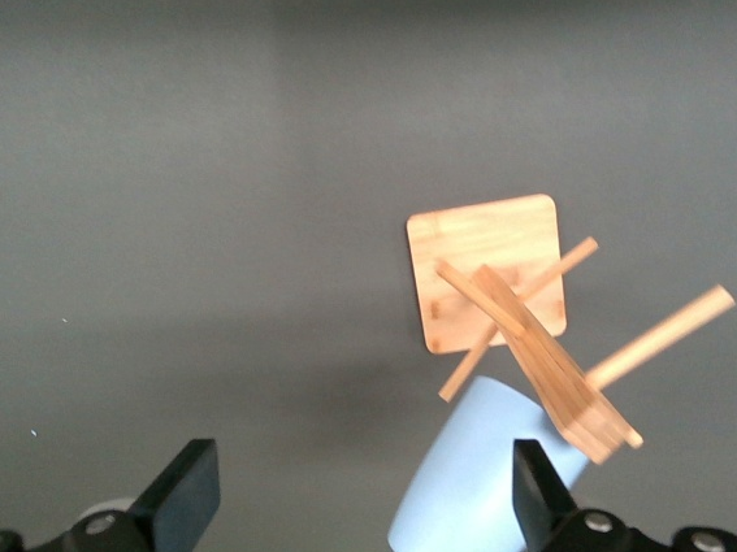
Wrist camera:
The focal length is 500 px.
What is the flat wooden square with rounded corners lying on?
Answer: a plain grey surface
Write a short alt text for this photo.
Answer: Wooden pieces and a light blue cup on grey
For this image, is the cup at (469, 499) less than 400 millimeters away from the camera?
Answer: yes
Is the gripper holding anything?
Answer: No, its jaws are open and nothing is gripped between them.
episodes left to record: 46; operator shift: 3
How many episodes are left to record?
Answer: 46 episodes
